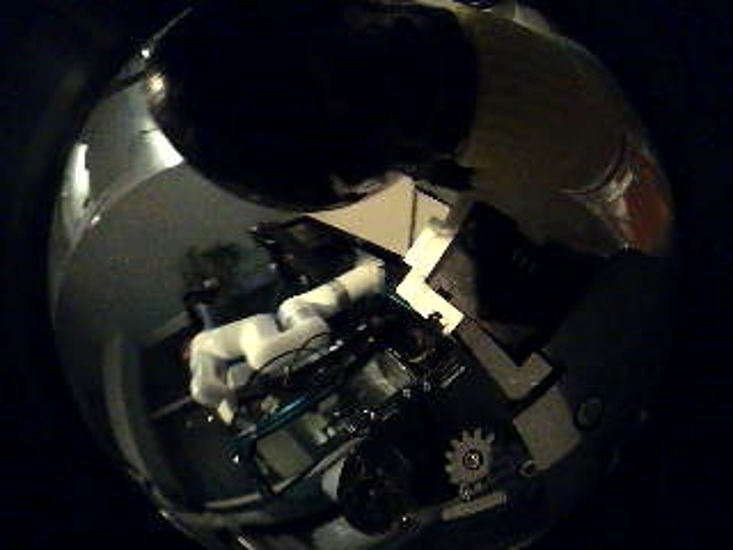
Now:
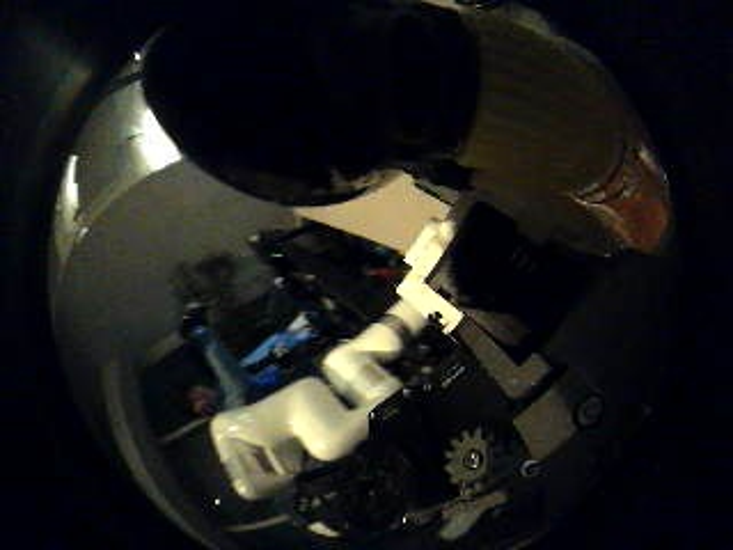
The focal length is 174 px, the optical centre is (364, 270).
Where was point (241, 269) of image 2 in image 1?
[244, 260]
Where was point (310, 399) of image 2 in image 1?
[258, 322]
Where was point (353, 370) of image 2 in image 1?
[294, 309]
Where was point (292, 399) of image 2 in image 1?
[247, 321]
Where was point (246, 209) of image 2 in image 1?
[251, 204]
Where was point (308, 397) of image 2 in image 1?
[257, 320]
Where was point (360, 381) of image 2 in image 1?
[295, 316]
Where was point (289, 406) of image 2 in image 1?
[244, 325]
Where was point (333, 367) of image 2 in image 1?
[283, 309]
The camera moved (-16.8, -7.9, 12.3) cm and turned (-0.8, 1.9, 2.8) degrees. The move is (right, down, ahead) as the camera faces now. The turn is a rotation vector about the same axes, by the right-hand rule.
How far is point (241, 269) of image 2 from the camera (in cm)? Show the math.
Same point in image 1: (244, 260)
Lens distortion: too large to triangulate
Depth ≈ 180.2 cm
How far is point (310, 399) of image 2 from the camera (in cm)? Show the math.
Same point in image 1: (258, 322)
Lens distortion: too large to triangulate
Depth ≈ 23.0 cm
